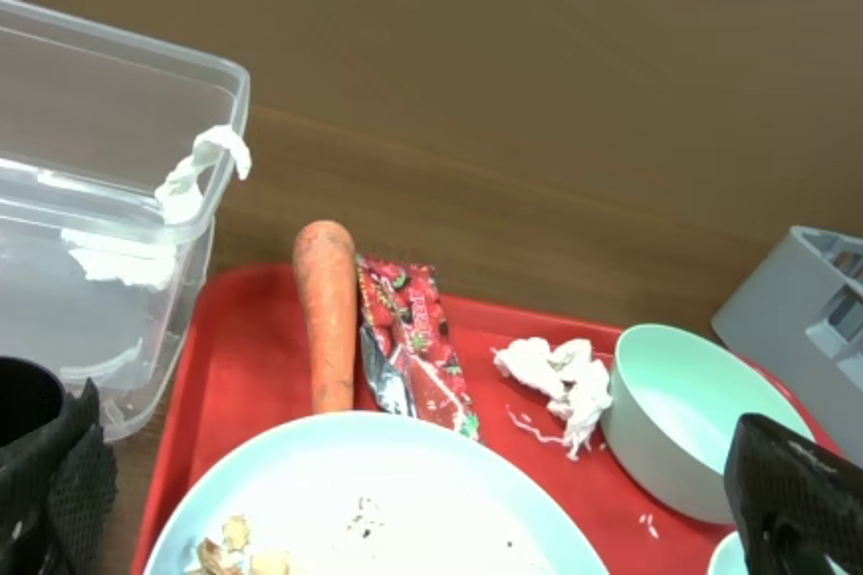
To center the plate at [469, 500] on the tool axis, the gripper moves 2.2 centimeters to the right and 17.0 centimeters down.
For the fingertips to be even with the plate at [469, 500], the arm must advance 13.4 centimeters.
